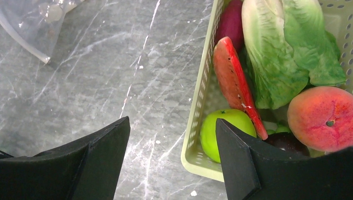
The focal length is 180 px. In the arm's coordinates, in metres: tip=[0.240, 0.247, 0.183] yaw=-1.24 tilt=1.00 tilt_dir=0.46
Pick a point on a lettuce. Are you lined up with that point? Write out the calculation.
Lettuce: at (283, 54)
Spot straight below the gripper: (188, 121)
Error right in the picture ~ 0.119 m
Error up in the picture ~ 0.081 m
Picture right, in the arm's axes = (cos(yaw), sin(yaw)) = (cos(-1.24), sin(-1.24)) = (0.325, -0.946)
Picture up, in the arm's axes = (-sin(yaw), cos(yaw)) = (0.946, 0.325)
Move = error right * picture right + error up * picture up = 0.119 * (0.325, -0.946) + 0.081 * (0.946, 0.325) = (0.115, -0.086) m
Target = tip + move = (0.240, 0.247) + (0.115, -0.086) = (0.355, 0.161) m
Distance to move = sqrt(0.115**2 + (-0.086)**2) = 0.144 m
Lined up (within 0.02 m)? 0.144 >= 0.02, so no
